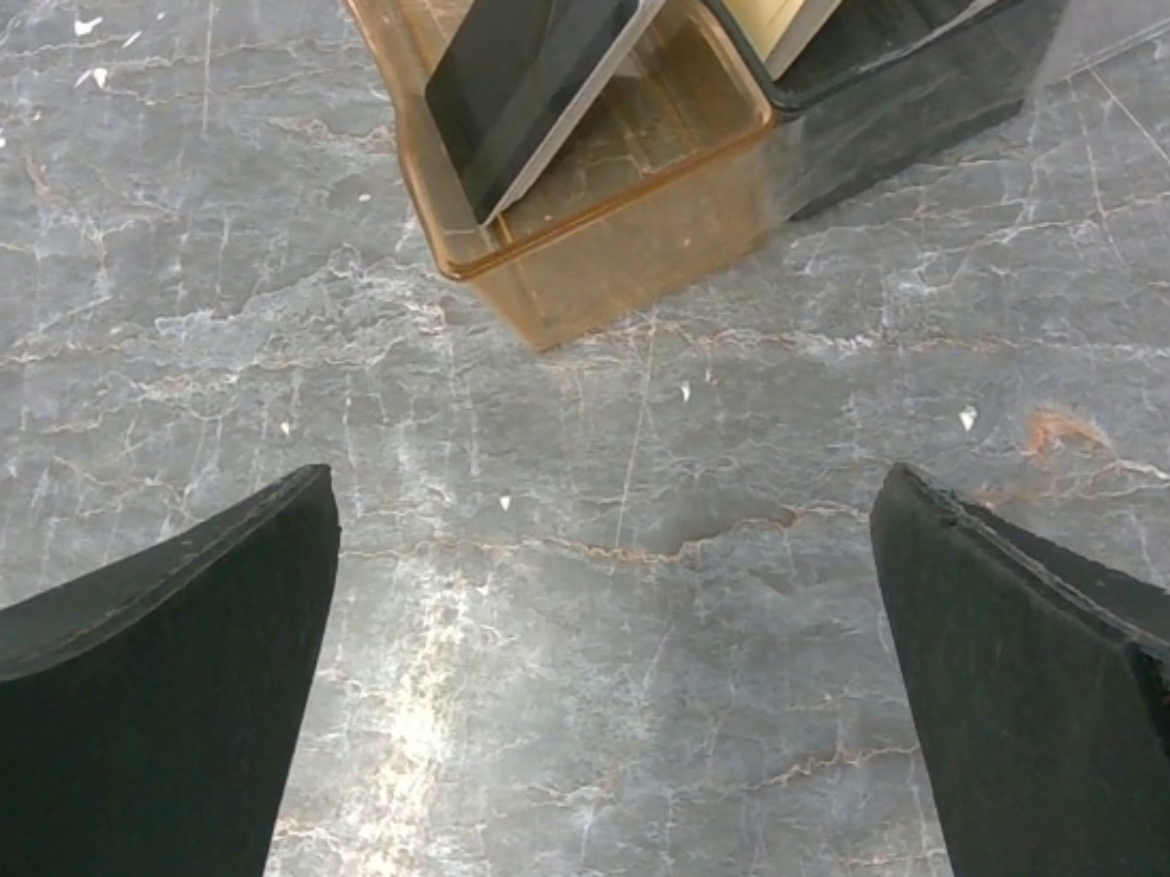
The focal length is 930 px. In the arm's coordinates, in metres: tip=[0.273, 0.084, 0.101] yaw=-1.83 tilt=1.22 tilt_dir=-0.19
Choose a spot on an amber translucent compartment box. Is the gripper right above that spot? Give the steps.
Amber translucent compartment box: pixel (715, 150)
Spot straight below the gripper: (676, 559)
Offset right in the image: about 0.018 m
Offset up in the image: about 0.079 m
Image right, in the arm's axes = (cos(yaw), sin(yaw)) = (cos(-1.83), sin(-1.83)) = (-0.256, -0.967)
Image up, in the arm's axes = (-sin(yaw), cos(yaw)) = (0.967, -0.256)
Move = offset right * image right + offset up * image up = 0.018 * (-0.256, -0.967) + 0.079 * (0.967, -0.256) = (0.072, -0.038) m
Goal = tip + move = (0.273, 0.084) + (0.072, -0.038) = (0.345, 0.046) m
Length of the move = sqrt(0.072^2 + (-0.038)^2) = 0.081 m
Lined up (within 0.02 m)? 0.081 >= 0.02, so no
